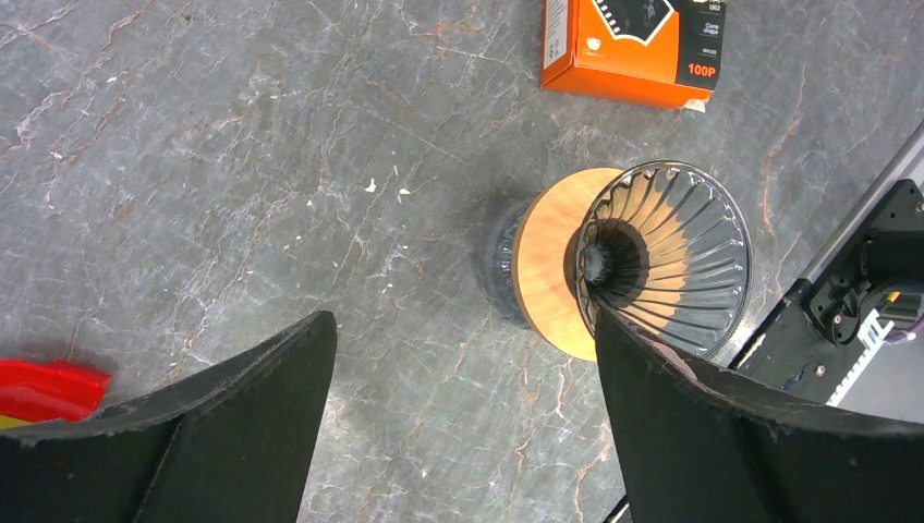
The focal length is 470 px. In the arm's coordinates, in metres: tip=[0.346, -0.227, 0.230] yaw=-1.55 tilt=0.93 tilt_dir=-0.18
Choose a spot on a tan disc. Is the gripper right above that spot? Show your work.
Tan disc: pixel (556, 213)
Where the gripper would land: (392, 292)
Offset right in the picture ≈ 0.086 m
Offset up in the picture ≈ 0.050 m
Picture right, in the arm's axes = (cos(yaw), sin(yaw)) = (cos(-1.55), sin(-1.55)) = (0.021, -1.000)
Picture up, in the arm's axes = (-sin(yaw), cos(yaw)) = (1.000, 0.021)
Move = offset right · picture right + offset up · picture up = 0.086 · (0.021, -1.000) + 0.050 · (1.000, 0.021) = (0.052, -0.085) m
Target = tip + move = (0.346, -0.227) + (0.052, -0.085) = (0.398, -0.312) m
Distance to move = √(0.052² + (-0.085)²) = 0.100 m
Lined up (within 0.02 m)? 0.100 ≥ 0.02, so no
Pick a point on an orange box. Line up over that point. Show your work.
Orange box: pixel (630, 49)
Where the gripper would land: (392, 292)
Offset right in the picture ≈ 0.170 m
Offset up in the picture ≈ 0.181 m
Picture right, in the arm's axes = (cos(yaw), sin(yaw)) = (cos(-1.55), sin(-1.55)) = (0.021, -1.000)
Picture up, in the arm's axes = (-sin(yaw), cos(yaw)) = (1.000, 0.021)
Move = offset right · picture right + offset up · picture up = 0.170 · (0.021, -1.000) + 0.181 · (1.000, 0.021) = (0.185, -0.166) m
Target = tip + move = (0.346, -0.227) + (0.185, -0.166) = (0.531, -0.393) m
Distance to move = √(0.185² + (-0.166)²) = 0.249 m
Lined up already (within 0.02 m)? 0.249 ≥ 0.02, so no
